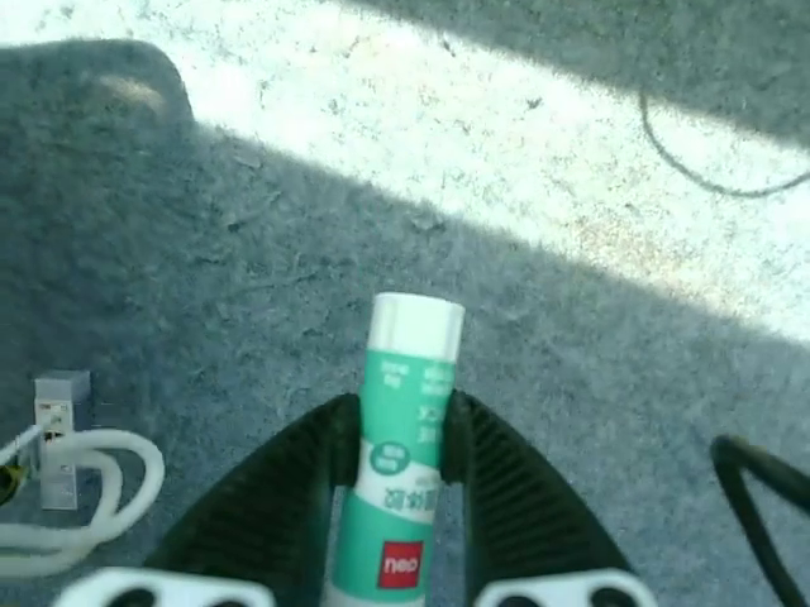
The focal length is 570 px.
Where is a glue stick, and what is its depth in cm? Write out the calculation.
Position in the image: (410, 367)
Edges: (359, 447), (440, 458)
Size in pixels = √((440 - 359)² + (458 - 447)²) = 82 px
Real size ≈ 1.8 cm
Depth = focal length · real size / size in pixels = 570 · 1.8 / 82 = 12.5 cm
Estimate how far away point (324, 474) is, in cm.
10.4
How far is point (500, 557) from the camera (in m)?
0.084
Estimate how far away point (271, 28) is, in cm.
22.6
